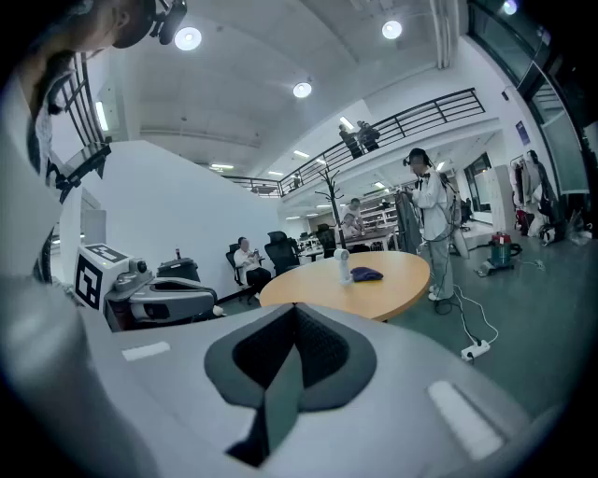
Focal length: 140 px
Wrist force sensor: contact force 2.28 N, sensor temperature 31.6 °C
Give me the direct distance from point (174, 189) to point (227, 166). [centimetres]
449 centimetres
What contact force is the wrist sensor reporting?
The wrist sensor is reporting a contact force of 2.28 N.
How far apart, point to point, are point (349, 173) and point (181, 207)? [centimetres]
391 centimetres
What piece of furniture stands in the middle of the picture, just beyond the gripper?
It is a table with a rounded, light wood-coloured top.
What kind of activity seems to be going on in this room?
Operating or testing robotic equipment
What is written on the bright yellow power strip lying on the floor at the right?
The power strip is white, not yellow.
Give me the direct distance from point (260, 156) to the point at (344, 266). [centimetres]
662 centimetres
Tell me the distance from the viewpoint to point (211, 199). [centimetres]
248 centimetres
